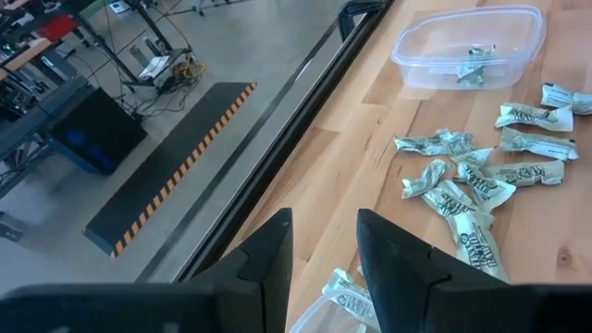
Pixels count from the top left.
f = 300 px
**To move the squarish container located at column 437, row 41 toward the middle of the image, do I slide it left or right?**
left

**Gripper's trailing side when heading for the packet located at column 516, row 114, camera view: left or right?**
left

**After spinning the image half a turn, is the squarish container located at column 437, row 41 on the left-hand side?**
yes

